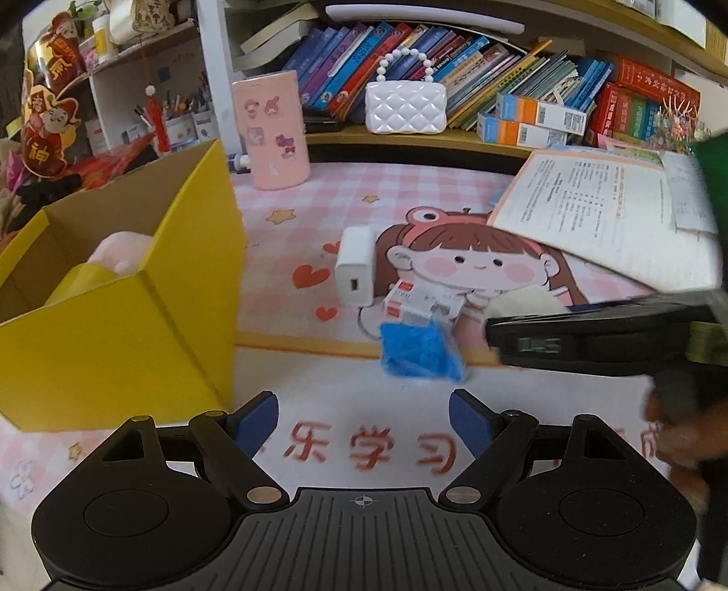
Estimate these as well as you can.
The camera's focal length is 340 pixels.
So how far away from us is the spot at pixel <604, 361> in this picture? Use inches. 4.3
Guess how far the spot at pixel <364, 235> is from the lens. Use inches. 10.7
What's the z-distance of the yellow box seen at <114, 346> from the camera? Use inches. 5.5
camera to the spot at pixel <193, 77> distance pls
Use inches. 26.4
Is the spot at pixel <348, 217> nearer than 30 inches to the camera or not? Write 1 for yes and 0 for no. 1
